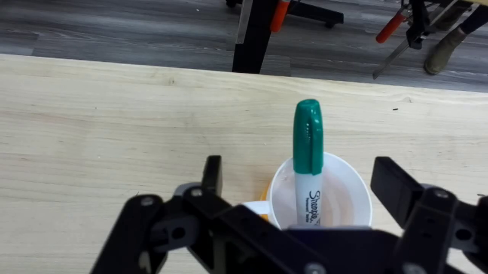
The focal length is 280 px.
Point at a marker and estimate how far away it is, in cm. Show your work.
Pixel: (307, 122)
Endpoints: (293, 162), (323, 162)
Size in the image = 323 − 293 = 30 px
Actual size ≈ 2.0 cm
Distance from the camera = focal length × actual size / size in the image = 280 × 2.0 / 30 = 18.7 cm
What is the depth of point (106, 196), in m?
0.253
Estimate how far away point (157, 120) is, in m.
0.288
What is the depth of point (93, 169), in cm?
26.1
